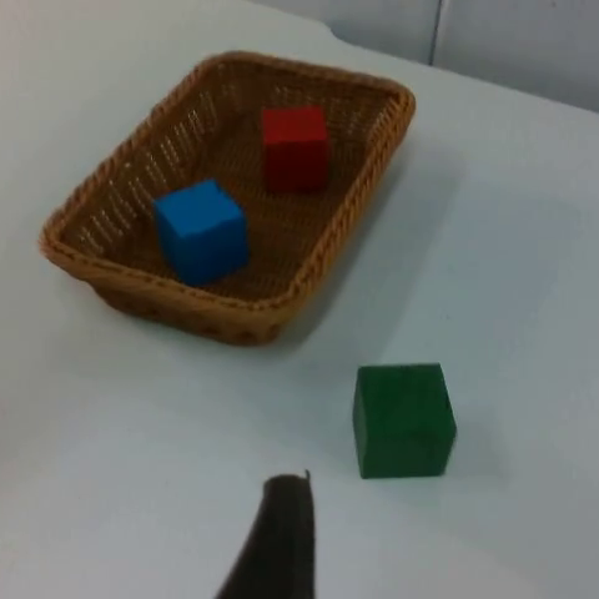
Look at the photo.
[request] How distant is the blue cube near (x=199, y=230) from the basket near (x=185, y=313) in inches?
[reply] 2.4 inches
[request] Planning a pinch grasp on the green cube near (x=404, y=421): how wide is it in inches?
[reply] 2.3 inches
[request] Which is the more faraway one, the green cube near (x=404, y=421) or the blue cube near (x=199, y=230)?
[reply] the blue cube
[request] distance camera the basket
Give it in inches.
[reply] 19.7 inches
